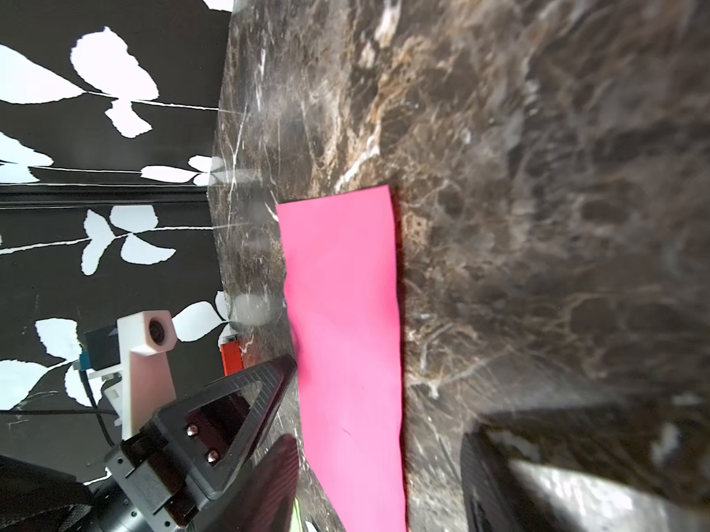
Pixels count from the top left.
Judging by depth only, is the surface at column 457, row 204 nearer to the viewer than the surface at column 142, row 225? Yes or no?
Yes.

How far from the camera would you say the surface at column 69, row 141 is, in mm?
478

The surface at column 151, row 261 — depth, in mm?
661

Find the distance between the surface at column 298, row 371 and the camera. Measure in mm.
252

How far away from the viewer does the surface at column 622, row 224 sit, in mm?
53

